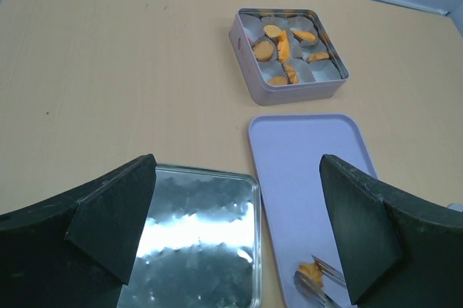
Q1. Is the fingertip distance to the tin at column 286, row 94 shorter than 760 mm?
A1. yes

